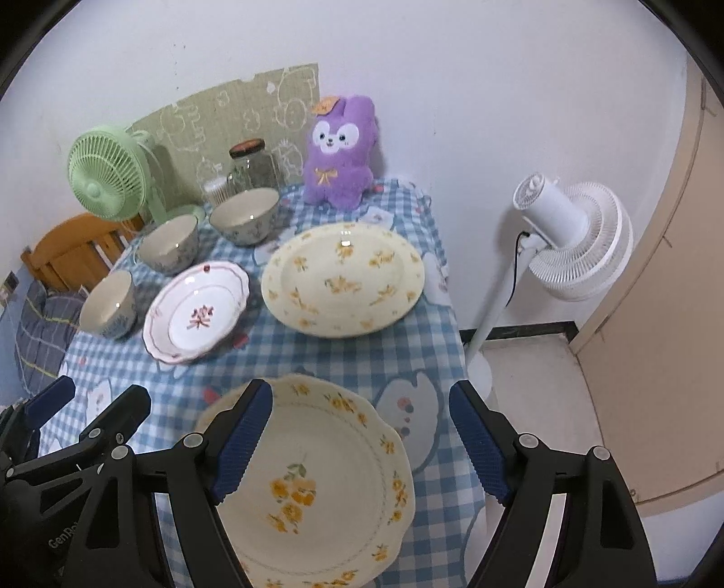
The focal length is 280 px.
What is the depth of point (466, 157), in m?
0.521
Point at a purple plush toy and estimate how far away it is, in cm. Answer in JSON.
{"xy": [338, 174], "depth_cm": 44.7}
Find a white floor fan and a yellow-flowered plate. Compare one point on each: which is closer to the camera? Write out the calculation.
White floor fan: pixel (579, 245), depth ≈ 42.4 cm
Yellow-flowered plate: pixel (340, 278), depth ≈ 37.6 cm
Depths: 37.6 < 42.4
Closer to the camera: yellow-flowered plate
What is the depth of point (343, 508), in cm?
19.7
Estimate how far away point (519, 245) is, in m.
0.527
